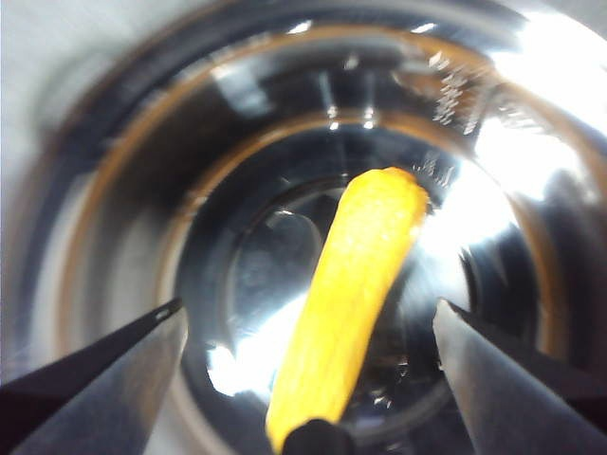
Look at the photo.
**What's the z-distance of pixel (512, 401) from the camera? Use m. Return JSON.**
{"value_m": 0.092}

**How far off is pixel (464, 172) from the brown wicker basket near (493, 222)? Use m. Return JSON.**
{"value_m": null}

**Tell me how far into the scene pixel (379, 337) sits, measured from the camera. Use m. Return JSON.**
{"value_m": 0.213}

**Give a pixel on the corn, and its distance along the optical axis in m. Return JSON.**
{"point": [350, 299], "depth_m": 0.172}

